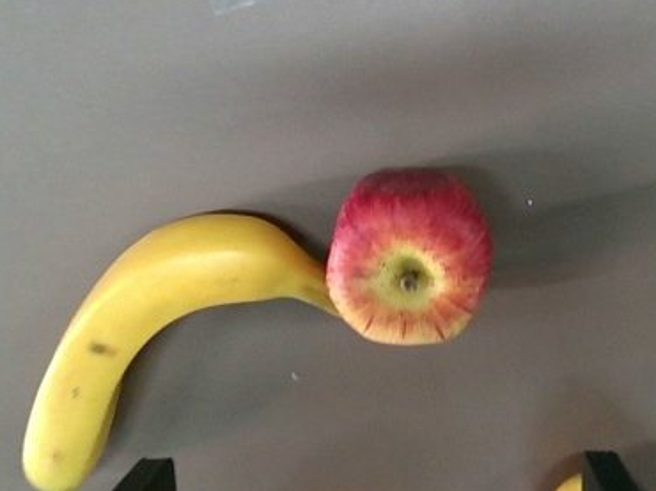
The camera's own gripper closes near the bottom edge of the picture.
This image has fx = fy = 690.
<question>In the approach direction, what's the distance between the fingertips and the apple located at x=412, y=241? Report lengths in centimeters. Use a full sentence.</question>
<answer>Along the gripper's pointing direction, the apple located at x=412, y=241 lies ahead of the fingertips by 9.2 centimeters.</answer>
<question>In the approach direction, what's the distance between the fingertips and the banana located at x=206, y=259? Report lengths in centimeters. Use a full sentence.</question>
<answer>Along the gripper's pointing direction, the banana located at x=206, y=259 lies ahead of the fingertips by 12.3 centimeters.</answer>
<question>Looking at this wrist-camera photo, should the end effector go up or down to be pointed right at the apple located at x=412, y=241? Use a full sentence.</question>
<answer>To face the apple located at x=412, y=241 head-on, the arm should shift in its camera frame up.</answer>
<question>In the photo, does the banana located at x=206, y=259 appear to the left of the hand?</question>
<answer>yes</answer>
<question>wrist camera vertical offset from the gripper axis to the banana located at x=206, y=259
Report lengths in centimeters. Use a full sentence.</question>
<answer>In the tool frame, the up-or-down offset from the tool line to the banana located at x=206, y=259 is 3.1 centimeters up.</answer>
